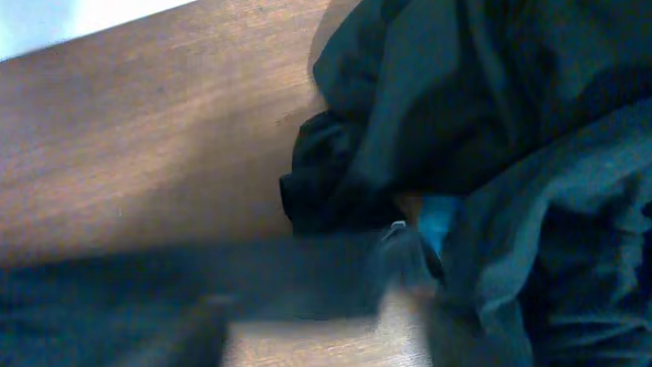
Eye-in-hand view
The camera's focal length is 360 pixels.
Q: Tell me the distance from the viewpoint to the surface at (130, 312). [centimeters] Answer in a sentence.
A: The range from the camera to the surface at (130, 312) is 29.9 centimeters.
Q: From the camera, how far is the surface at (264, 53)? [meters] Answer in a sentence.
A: In camera coordinates, the surface at (264, 53) has a depth of 0.302 meters.
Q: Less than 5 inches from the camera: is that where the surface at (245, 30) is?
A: no
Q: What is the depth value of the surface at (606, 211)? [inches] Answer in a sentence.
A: Seen from the camera, the surface at (606, 211) lies at a depth of 8.0 inches.
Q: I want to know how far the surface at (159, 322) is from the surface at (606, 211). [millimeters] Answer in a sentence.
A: The segment joining the surface at (159, 322) and the surface at (606, 211) has a length of 330 millimeters.
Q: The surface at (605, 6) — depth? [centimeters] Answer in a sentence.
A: In camera coordinates, the surface at (605, 6) has a depth of 17.1 centimeters.
